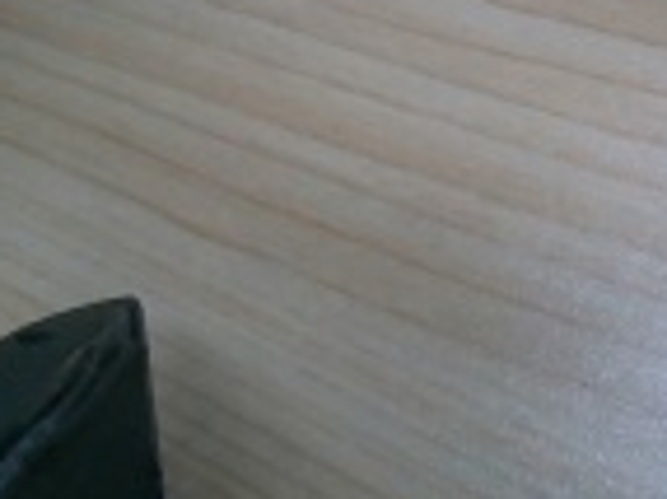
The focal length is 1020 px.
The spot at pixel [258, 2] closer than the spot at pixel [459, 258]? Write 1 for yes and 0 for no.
0

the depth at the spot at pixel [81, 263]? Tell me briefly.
Close to 12.1 cm.

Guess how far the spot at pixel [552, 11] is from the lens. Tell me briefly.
13.0 cm, roughly.

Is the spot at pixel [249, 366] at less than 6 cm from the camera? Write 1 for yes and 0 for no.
0

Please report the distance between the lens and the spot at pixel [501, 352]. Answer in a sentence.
That's 10.8 cm.

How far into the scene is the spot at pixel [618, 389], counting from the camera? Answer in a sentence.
It's about 10.4 cm away.

